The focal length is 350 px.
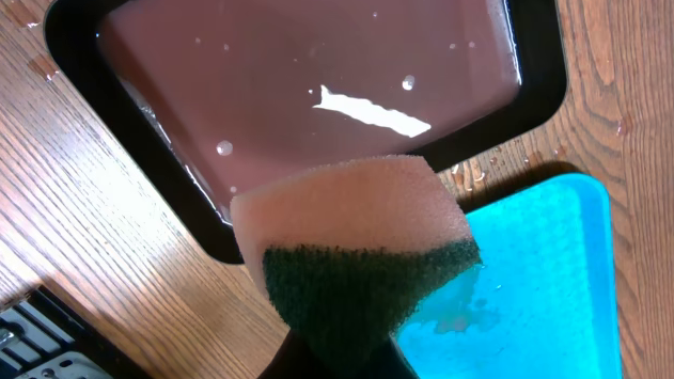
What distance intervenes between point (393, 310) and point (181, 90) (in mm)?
220

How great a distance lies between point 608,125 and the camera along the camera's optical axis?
0.945 feet

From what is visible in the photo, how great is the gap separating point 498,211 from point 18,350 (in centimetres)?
41.8

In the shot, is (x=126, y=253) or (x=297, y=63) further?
(x=126, y=253)

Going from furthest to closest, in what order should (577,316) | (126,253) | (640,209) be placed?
1. (577,316)
2. (640,209)
3. (126,253)

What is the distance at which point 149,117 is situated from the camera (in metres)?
0.236

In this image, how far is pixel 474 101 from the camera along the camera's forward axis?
26.0 centimetres

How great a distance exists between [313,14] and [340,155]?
0.323 ft

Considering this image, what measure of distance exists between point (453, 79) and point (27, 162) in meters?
0.310

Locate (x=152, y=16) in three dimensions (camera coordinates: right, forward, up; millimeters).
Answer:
(-114, 211, 106)

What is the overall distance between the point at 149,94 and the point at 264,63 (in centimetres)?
8.0

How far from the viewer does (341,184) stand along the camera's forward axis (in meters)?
0.072

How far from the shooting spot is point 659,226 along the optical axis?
1.121 ft

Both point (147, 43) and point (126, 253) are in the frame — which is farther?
point (126, 253)

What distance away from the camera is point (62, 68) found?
186mm

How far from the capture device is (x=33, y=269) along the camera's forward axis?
27.8 centimetres

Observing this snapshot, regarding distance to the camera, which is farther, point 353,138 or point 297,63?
point 353,138

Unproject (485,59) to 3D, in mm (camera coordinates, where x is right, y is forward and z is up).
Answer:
(107, 248, 94)

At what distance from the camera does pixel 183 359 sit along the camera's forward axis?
0.337 metres

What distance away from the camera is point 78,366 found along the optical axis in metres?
0.291

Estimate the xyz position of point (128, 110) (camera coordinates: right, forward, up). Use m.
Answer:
(-0.136, 0.225, 0.052)

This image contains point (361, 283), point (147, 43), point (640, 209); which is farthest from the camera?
point (640, 209)

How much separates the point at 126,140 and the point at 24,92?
0.273 ft
